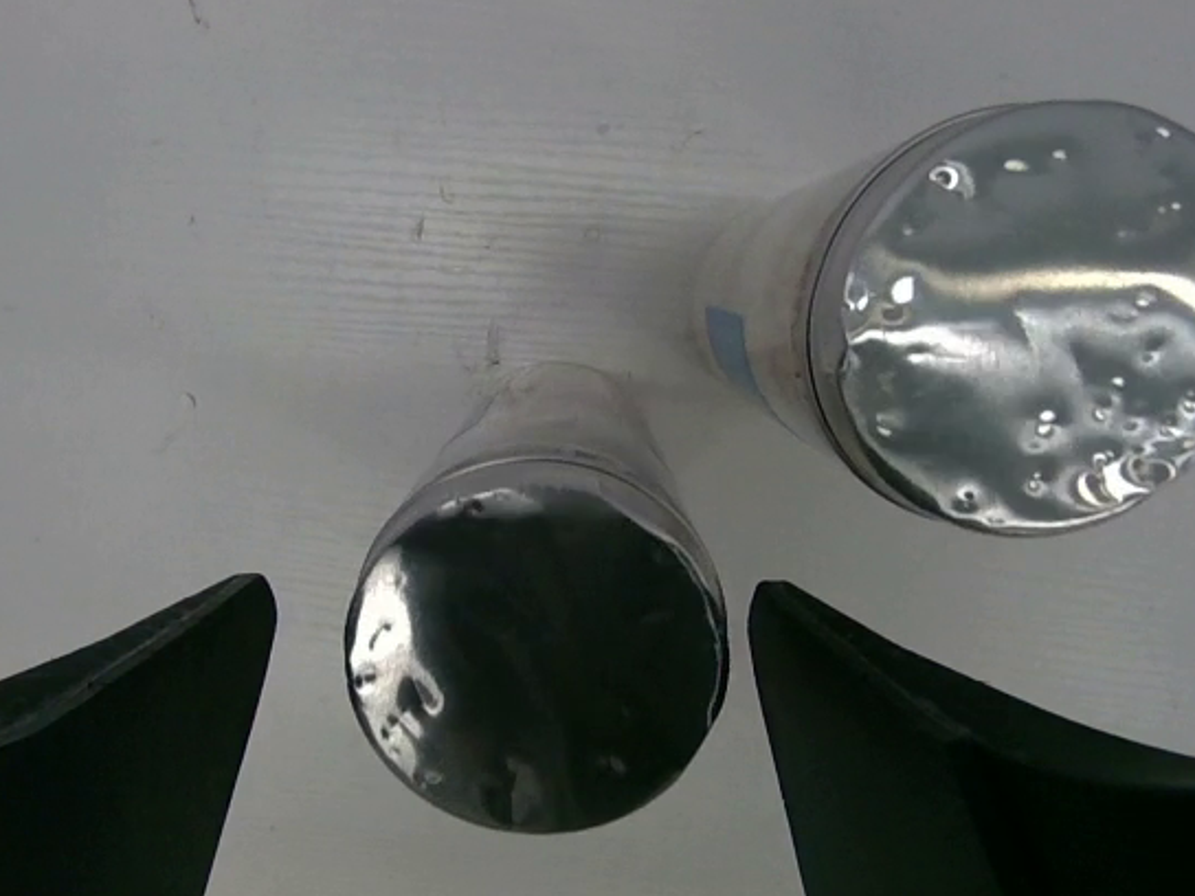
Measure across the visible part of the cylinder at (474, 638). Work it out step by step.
Actual size ≈ 5.6 cm
Endpoints: (350, 698), (695, 534)
Apparent size = √((695 − 350)² + (698 − 534)²) = 382 px
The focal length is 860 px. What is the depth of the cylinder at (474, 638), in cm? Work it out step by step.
Depth = focal length × actual size ÷ apparent size = 860 × 5.6 ÷ 382 = 12.6 cm
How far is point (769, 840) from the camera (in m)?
0.294
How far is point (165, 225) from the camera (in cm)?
25.2
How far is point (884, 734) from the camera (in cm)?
9.1
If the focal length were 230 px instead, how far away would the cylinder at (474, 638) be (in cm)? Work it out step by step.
Depth = focal length × actual size ÷ apparent size = 230 × 5.6 ÷ 382 = 3.4 cm
